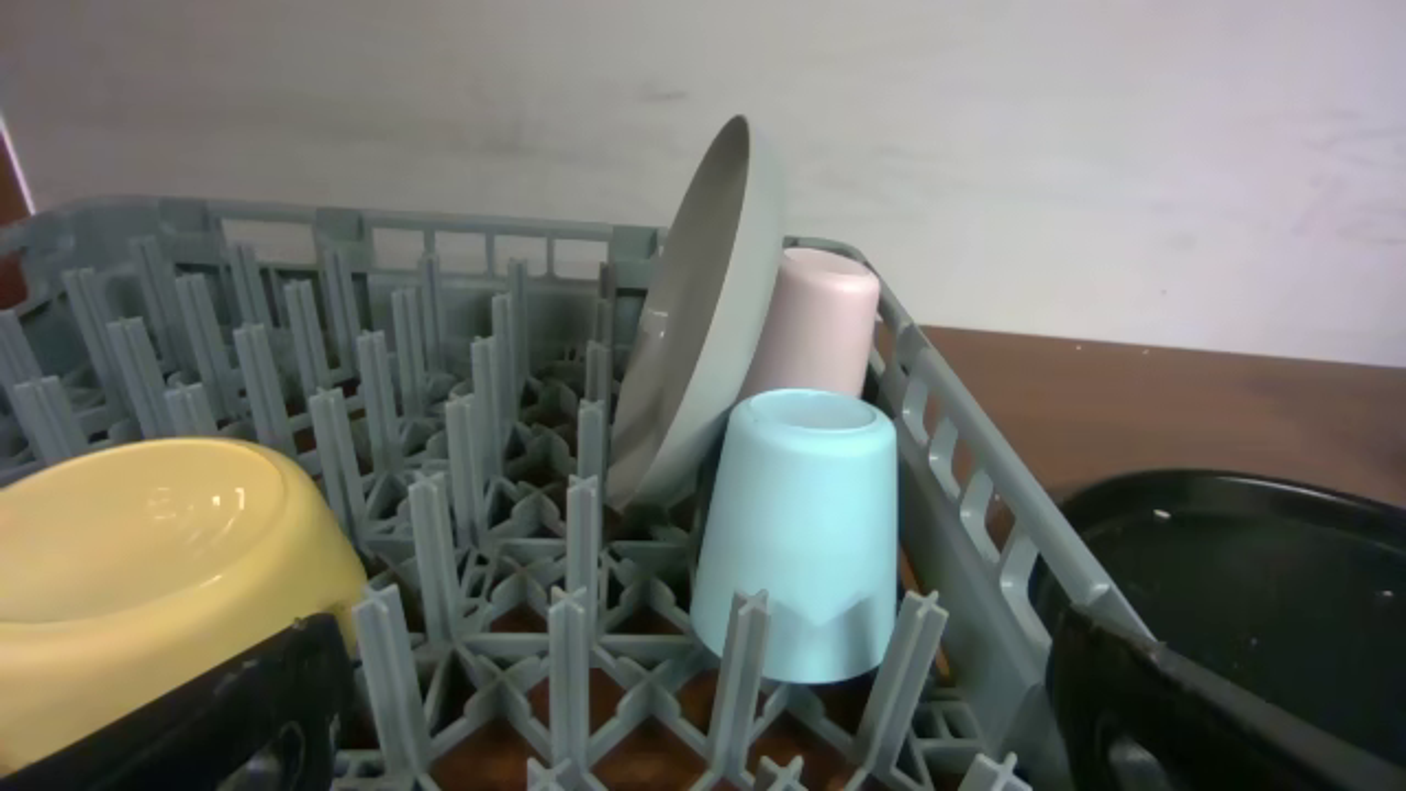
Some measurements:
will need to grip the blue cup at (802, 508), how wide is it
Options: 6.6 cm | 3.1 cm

6.6 cm

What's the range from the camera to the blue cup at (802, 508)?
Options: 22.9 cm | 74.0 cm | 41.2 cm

22.9 cm

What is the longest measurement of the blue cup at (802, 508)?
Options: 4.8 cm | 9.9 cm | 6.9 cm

9.9 cm

